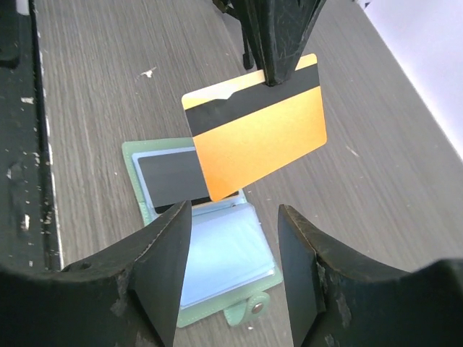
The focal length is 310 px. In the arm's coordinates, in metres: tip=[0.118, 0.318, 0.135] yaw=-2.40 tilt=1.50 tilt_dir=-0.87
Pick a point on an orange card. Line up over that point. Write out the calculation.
Orange card: pixel (255, 122)
Going straight down, the gripper lands at: (162, 277)
Error right in the picture ≈ 0.001 m
Error up in the picture ≈ 0.038 m
Picture right, in the arm's axes = (cos(yaw), sin(yaw)) = (cos(-2.40), sin(-2.40)) = (-0.737, -0.675)
Picture up, in the arm's axes = (-sin(yaw), cos(yaw)) = (0.675, -0.737)
Move = error right * picture right + error up * picture up = 0.001 * (-0.737, -0.675) + 0.038 * (0.675, -0.737) = (0.025, -0.029) m
New position = tip + move = (0.118, 0.318) + (0.025, -0.029) = (0.143, 0.289) m
Length of the move = sqrt(0.025^2 + (-0.029)^2) = 0.038 m
Lined up before the move (within 0.02 m)? 0.038 >= 0.02, so no
